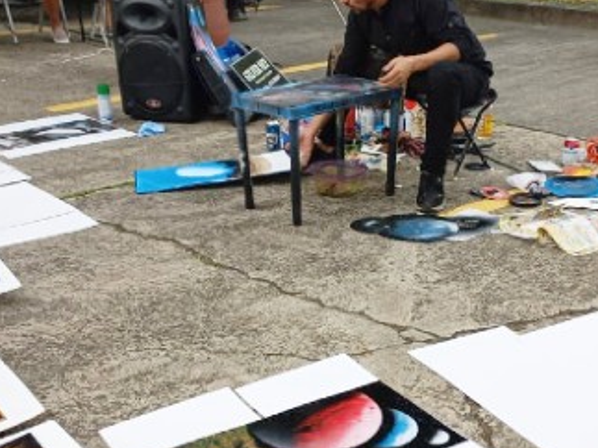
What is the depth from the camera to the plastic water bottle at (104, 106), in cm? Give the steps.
Edge pixels: (102, 83), (106, 122)
Physical size across the view ~ 22.0 cm
Size in pixels = sqrt((106 - 102)**2 + (122 - 83)**2) = 39 px
Focal length ~ 850 px
Depth = focal length * physical size / size in pixels = 850 * 22.0 / 39 = 479.5 cm
